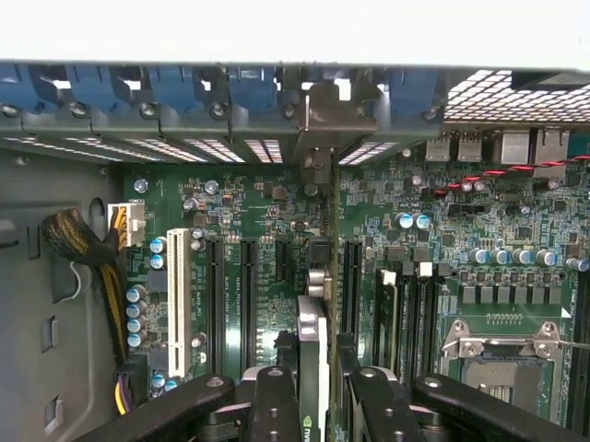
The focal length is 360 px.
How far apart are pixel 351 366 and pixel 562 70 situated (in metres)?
0.10

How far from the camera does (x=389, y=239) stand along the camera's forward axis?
0.22 meters

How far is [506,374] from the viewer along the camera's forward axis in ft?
0.73

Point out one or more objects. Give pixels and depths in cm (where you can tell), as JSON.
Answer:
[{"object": "gpu", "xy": [311, 345]}, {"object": "white socket", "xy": [180, 305], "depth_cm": 21.0}, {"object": "square metal CPU socket", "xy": [506, 354], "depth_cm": 22.2}, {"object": "green motherboard", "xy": [268, 231], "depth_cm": 21.7}]

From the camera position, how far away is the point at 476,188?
8.10 inches

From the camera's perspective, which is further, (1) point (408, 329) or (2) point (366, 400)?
(1) point (408, 329)

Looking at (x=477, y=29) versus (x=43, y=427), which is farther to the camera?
(x=43, y=427)

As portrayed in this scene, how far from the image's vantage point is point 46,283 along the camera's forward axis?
15.9 centimetres

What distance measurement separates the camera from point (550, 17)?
0.06 meters

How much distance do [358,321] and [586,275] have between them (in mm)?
141

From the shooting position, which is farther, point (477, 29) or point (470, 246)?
point (470, 246)

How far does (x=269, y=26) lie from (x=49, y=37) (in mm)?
38

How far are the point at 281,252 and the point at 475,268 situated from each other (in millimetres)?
118

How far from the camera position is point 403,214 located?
0.21 metres

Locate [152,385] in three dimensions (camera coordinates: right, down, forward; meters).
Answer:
(-0.085, 0.097, 0.217)

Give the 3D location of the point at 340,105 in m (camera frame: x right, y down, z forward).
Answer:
(0.013, -0.035, 0.105)

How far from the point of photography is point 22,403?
0.482 ft

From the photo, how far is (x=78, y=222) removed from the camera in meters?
0.15
